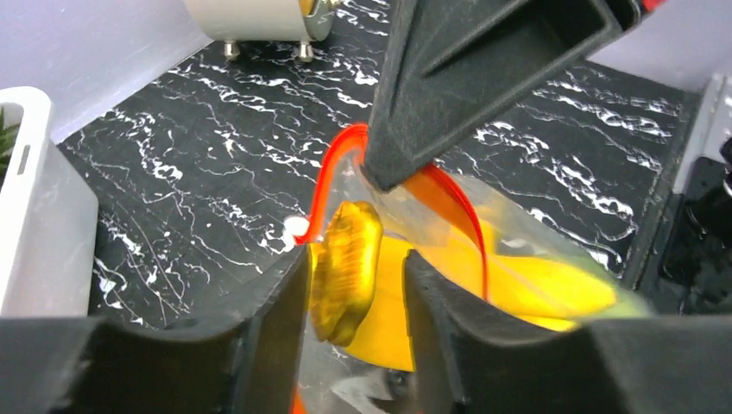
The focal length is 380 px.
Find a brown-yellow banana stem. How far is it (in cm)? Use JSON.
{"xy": [345, 277], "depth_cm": 12.9}
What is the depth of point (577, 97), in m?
0.54
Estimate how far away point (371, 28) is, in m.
0.66
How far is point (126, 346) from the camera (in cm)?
4.1
